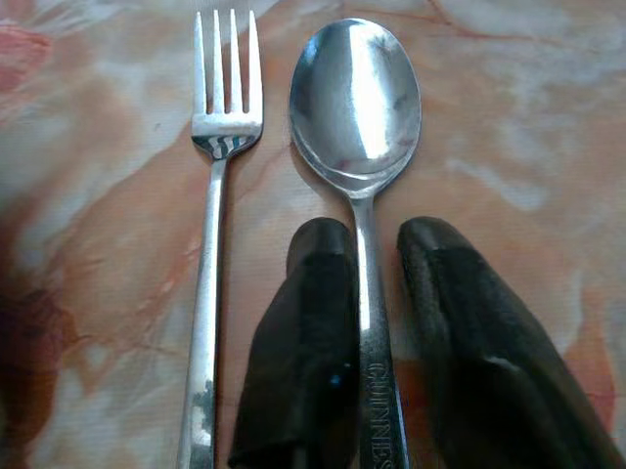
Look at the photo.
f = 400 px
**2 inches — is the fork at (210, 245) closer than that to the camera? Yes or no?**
no

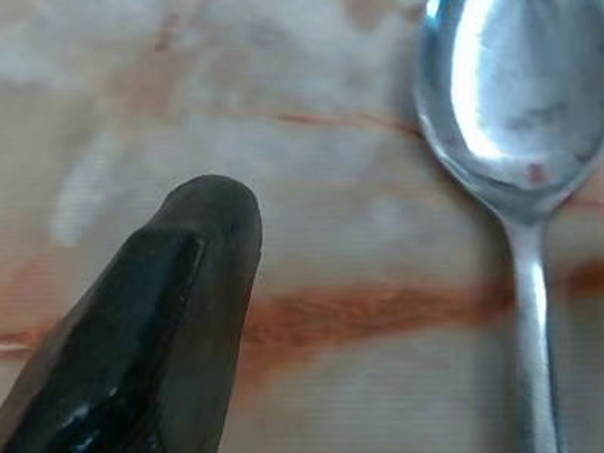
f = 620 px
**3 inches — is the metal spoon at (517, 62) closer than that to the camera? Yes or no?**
no

